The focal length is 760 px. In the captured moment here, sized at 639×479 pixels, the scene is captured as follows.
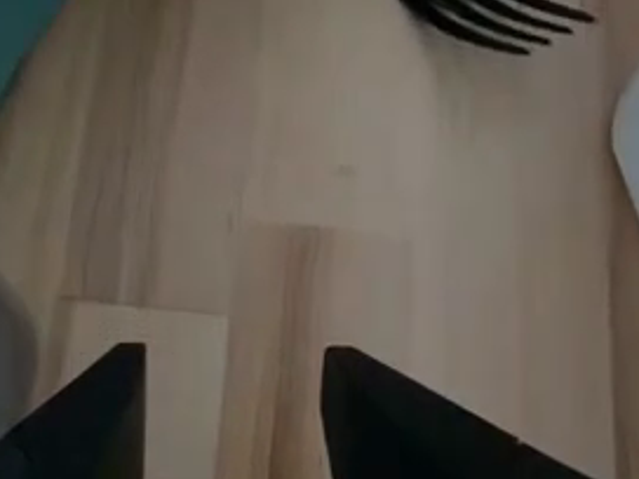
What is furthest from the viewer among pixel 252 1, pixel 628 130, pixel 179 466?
pixel 252 1

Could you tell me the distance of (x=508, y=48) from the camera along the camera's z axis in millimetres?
224

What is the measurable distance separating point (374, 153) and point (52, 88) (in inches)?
3.67

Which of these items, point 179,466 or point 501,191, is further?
point 501,191

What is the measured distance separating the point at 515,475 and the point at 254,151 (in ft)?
0.49

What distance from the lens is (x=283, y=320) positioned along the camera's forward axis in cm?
19.6

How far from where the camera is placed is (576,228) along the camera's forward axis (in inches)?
8.22

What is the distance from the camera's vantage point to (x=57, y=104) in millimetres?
210

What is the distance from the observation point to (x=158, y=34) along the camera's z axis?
8.62 inches

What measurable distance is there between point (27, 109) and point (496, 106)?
0.13m

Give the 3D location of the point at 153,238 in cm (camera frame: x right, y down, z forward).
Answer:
(-4.4, 0.0, 20.0)

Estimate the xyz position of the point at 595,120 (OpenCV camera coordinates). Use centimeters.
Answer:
(7.2, -3.1, 21.9)

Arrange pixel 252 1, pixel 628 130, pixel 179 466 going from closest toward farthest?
pixel 179 466 → pixel 628 130 → pixel 252 1

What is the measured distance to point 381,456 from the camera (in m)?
0.09

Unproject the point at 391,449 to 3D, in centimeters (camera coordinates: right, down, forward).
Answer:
(0.7, 2.3, 8.4)

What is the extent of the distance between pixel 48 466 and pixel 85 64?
0.17 metres

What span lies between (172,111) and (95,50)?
0.03 m

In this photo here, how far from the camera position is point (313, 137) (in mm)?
212

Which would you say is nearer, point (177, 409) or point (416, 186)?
point (177, 409)

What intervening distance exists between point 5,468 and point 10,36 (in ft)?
0.50

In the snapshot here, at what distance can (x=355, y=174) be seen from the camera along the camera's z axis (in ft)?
0.69

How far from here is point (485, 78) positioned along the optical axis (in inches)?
8.69
